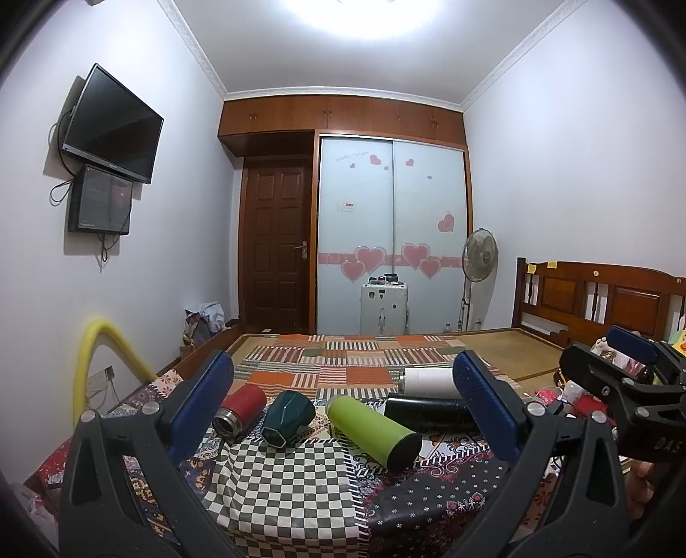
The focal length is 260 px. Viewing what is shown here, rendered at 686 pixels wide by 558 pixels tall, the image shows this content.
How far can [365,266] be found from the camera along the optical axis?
2401mm

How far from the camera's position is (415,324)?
243.3cm

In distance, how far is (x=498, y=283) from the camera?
1954 millimetres

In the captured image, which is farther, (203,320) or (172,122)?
(203,320)

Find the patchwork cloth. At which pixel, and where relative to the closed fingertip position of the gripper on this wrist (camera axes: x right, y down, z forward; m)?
(282, 485), offset (-0.078, 0.236, 0.125)

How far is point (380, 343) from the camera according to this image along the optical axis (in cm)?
146.2

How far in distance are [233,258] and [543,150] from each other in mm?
3192

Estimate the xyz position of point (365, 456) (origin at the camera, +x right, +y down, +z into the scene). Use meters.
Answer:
(0.032, 0.269, 0.328)

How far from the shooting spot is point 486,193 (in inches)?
82.16

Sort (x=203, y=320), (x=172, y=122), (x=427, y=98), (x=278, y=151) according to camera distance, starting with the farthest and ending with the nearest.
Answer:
(x=278, y=151)
(x=427, y=98)
(x=203, y=320)
(x=172, y=122)

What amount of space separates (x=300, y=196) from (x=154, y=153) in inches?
74.21

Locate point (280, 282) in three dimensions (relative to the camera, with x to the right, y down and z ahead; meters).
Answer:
(-0.724, 0.068, 2.965)

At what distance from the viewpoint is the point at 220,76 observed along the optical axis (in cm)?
175.0

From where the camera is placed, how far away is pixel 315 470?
0.965ft

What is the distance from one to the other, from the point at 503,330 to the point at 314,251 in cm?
170.9

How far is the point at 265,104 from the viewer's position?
2189 millimetres

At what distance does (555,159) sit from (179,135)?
8.592ft

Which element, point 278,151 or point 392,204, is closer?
point 392,204
